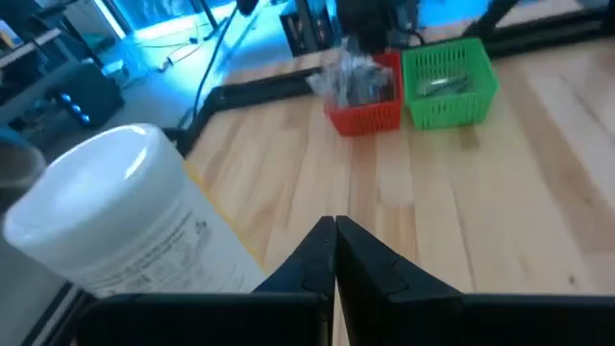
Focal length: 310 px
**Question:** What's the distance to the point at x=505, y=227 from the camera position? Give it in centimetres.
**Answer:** 31.0 centimetres

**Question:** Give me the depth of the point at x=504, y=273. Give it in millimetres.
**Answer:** 280 millimetres

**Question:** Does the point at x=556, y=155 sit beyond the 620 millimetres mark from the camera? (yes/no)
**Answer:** no

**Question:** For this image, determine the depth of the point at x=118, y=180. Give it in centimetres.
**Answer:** 17.4 centimetres

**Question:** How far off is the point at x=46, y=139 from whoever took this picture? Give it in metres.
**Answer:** 3.270 metres

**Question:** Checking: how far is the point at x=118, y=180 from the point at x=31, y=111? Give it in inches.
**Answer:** 167.1 inches

